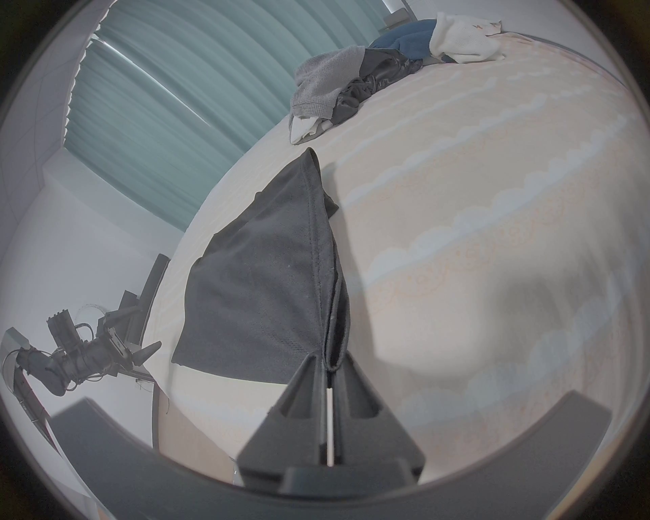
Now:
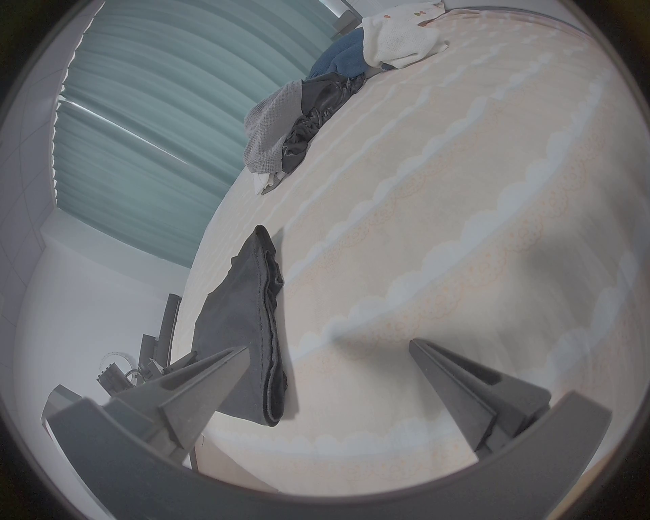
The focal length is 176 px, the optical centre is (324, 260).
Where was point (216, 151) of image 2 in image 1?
[239, 115]
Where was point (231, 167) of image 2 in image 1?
[250, 134]
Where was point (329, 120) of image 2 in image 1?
[385, 89]
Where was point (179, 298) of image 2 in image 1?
[168, 258]
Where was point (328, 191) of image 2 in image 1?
[398, 131]
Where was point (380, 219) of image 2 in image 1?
[470, 150]
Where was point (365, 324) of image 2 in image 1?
[477, 232]
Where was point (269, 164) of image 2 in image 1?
[321, 108]
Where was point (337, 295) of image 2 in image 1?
[430, 208]
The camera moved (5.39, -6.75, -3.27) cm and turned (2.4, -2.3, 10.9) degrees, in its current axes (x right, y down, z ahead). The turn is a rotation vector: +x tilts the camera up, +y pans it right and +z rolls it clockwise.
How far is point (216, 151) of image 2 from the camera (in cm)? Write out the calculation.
Match in image 1: (239, 115)
Lens distortion: too large to triangulate
Depth ≈ 123.5 cm
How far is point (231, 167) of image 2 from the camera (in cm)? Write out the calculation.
Match in image 1: (250, 134)
Lens distortion: too large to triangulate
Depth ≈ 138.6 cm
